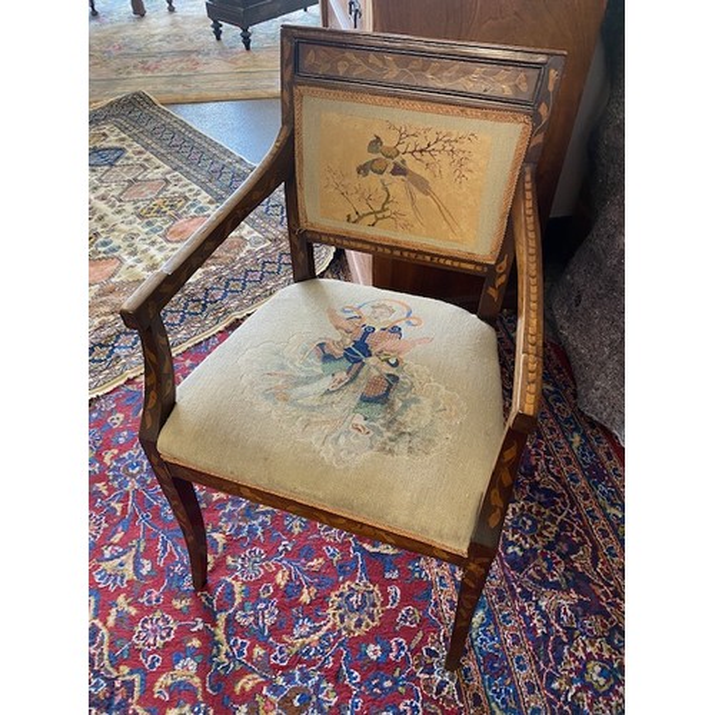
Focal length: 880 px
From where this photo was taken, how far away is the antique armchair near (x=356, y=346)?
141 cm

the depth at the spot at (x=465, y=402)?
132 cm

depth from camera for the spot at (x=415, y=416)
130 cm

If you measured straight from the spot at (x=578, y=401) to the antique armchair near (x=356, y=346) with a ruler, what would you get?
69 cm

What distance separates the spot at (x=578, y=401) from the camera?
190 cm

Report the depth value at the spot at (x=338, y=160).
144 cm

